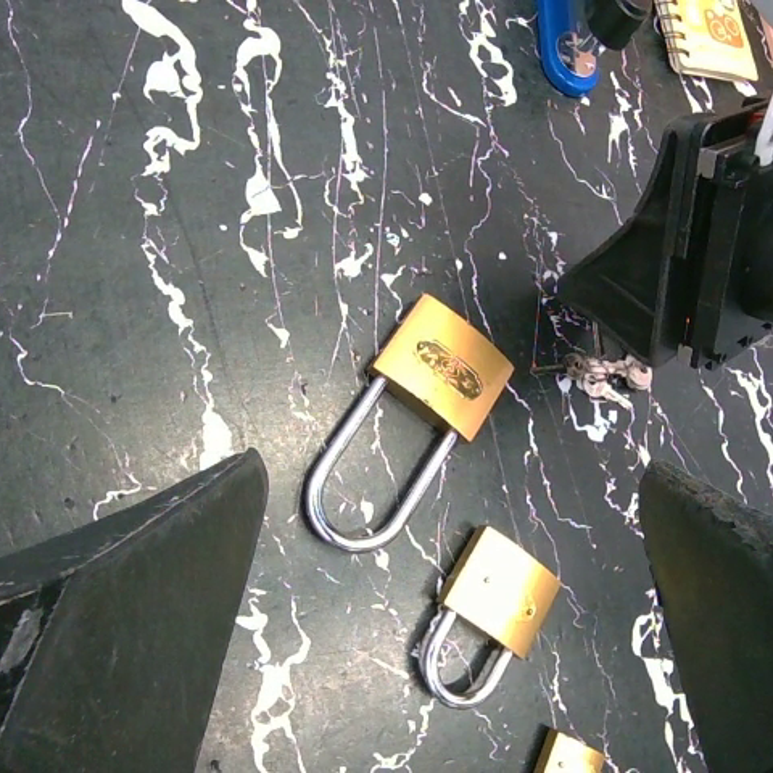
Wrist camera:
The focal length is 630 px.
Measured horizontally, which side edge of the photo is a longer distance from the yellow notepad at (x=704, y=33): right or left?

left

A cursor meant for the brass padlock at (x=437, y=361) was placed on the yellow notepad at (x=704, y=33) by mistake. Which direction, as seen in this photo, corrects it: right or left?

left

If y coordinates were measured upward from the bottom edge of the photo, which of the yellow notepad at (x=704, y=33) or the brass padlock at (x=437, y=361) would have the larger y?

the yellow notepad

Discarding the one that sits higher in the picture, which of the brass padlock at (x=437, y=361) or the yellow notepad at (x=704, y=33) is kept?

the brass padlock

